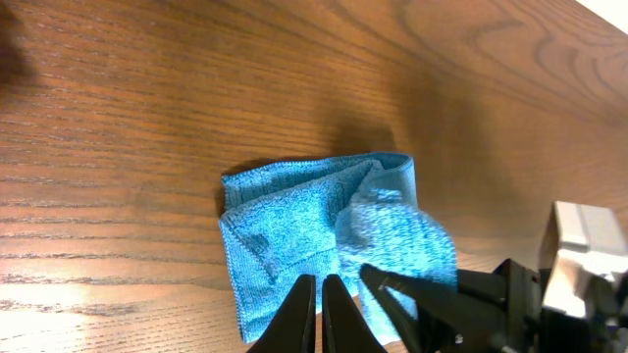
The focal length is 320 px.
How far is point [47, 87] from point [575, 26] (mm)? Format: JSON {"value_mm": 612}
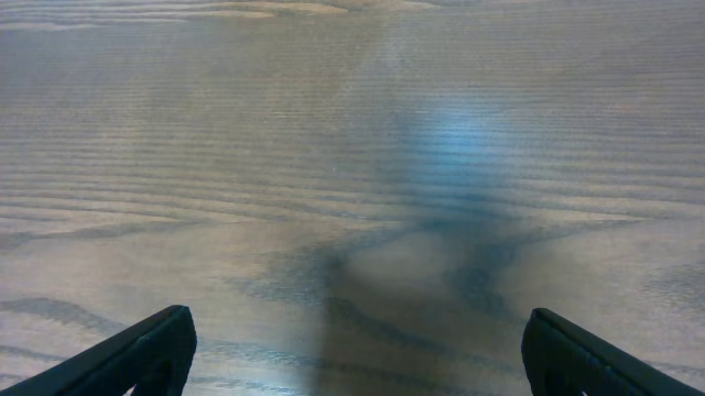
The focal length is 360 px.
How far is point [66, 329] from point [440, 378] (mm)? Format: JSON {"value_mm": 210}
